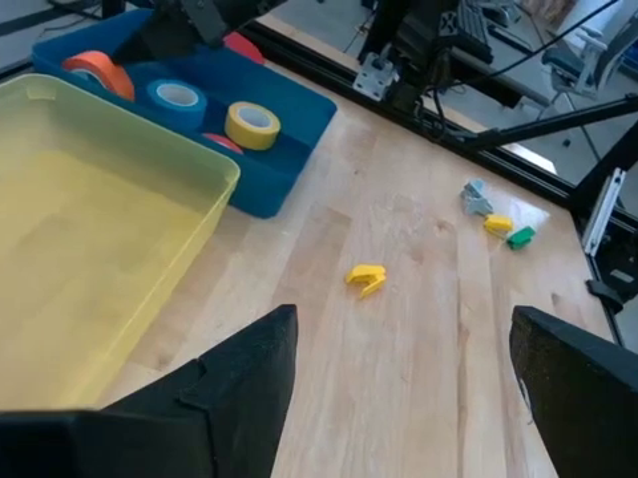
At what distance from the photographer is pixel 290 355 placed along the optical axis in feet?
0.325

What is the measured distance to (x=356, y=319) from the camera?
398mm

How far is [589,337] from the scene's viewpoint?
7.9 cm

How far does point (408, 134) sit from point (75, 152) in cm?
47.2

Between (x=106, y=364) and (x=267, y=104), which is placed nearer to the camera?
(x=106, y=364)

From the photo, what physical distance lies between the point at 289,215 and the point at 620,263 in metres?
0.660

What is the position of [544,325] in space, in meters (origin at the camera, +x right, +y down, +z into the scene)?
(0.047, 0.018, 0.086)

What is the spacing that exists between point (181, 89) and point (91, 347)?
313 mm

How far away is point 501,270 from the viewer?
530 millimetres

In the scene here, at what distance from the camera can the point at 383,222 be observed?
0.512m

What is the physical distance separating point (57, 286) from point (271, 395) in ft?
0.975

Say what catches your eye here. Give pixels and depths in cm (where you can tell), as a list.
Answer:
- yellow roll (254, 125): 50.5 cm
- red roll (241, 48)

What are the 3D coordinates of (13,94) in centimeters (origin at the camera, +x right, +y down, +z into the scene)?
(-24.0, -11.4, 36.4)

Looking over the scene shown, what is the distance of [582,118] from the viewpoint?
0.623m

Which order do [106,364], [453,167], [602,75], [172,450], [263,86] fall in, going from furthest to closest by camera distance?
[602,75] → [453,167] → [263,86] → [106,364] → [172,450]

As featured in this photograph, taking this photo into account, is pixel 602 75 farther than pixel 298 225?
Yes

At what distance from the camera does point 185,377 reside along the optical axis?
0.070 meters

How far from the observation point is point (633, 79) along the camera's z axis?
3555mm
